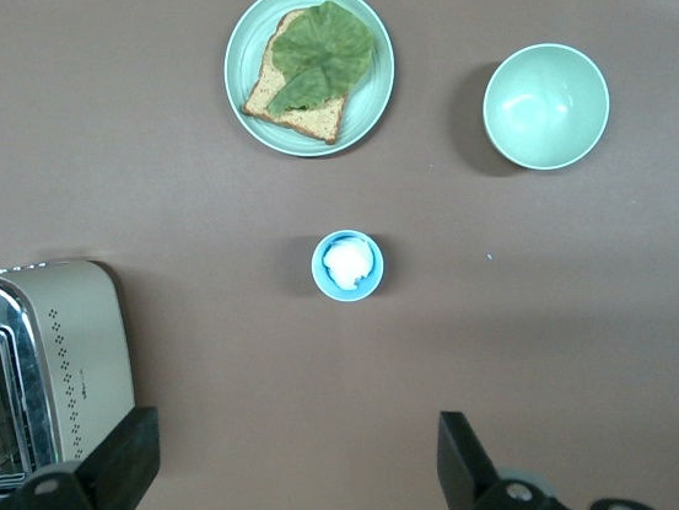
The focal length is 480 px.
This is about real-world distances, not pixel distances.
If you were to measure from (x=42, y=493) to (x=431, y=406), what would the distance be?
21.95 inches

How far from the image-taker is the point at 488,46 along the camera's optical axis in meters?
0.573

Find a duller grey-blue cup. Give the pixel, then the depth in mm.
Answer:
[348, 264], 565 mm

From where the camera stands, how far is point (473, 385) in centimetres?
60.6

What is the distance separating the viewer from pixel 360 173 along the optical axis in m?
0.590

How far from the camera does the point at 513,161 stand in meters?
0.528

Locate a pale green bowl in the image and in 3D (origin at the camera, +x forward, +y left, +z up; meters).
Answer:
(545,106), at (0.566, -0.244, 0.176)

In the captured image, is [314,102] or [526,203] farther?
[526,203]

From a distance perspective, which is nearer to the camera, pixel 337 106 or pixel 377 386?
pixel 337 106

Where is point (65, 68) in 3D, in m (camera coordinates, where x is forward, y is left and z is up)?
(0.589, 0.346, 0.236)

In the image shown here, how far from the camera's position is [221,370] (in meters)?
0.615

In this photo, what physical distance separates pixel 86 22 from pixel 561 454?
0.811 meters

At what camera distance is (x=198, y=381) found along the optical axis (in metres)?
0.617

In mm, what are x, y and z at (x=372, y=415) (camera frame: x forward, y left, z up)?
(614, -42, -208)

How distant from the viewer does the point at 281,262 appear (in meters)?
0.602

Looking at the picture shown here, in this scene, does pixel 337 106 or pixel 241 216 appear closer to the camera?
pixel 337 106

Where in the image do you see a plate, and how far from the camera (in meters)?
[249, 31], 0.568 meters

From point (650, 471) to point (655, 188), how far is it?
35.7cm

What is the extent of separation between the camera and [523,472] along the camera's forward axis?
0.613 meters

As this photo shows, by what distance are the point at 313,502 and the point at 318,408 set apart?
0.129 meters

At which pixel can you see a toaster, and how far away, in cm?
(80, 350), 50.0 cm
